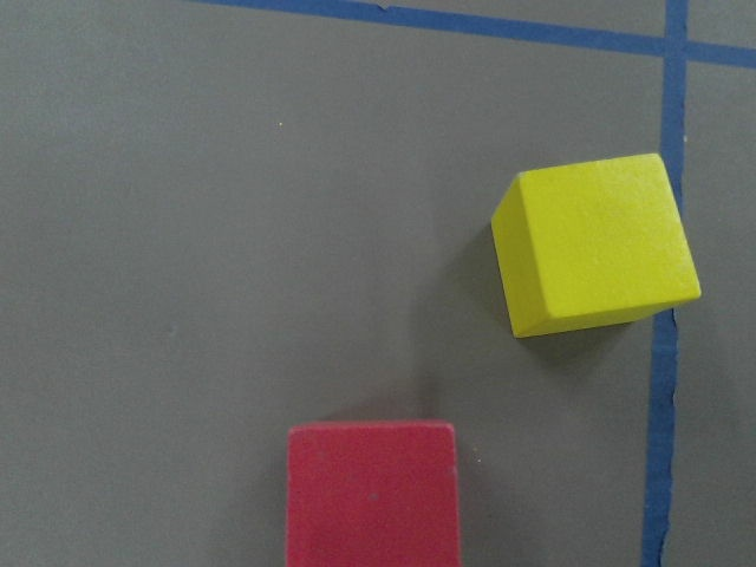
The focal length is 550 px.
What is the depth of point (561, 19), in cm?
24.3
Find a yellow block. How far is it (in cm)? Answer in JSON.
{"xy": [595, 242], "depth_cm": 17.8}
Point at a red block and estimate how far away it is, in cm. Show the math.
Location: (371, 489)
Opposite edges: (287, 493), (457, 493)
Span in pixels = 457 - 287 = 170 px
Actual span ≈ 5.1 cm
Distance = focal length · actual span / span in pixels = 550 · 5.1 / 170 = 16.5 cm
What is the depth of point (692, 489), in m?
0.202
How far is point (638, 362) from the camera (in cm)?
21.1
